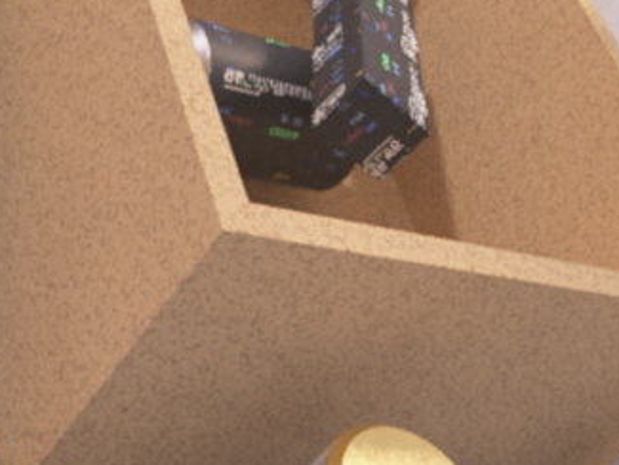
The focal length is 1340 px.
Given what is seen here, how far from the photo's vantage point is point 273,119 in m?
0.68

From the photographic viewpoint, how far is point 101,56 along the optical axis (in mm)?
504

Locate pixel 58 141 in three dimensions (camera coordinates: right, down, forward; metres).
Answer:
(-0.097, -0.035, 0.524)

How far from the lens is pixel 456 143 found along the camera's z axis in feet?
2.53

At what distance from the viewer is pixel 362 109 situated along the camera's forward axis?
0.61 metres

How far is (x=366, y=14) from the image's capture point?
67.0cm

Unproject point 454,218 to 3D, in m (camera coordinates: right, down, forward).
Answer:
(0.083, -0.008, 0.762)

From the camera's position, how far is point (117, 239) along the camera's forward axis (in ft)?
1.55

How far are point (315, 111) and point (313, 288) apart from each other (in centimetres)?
18.8

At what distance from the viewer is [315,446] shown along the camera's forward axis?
0.55 metres

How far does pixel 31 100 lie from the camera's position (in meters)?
0.55

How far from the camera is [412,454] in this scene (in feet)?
1.55

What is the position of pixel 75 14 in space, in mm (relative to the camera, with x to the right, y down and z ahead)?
(-91, -85, 528)
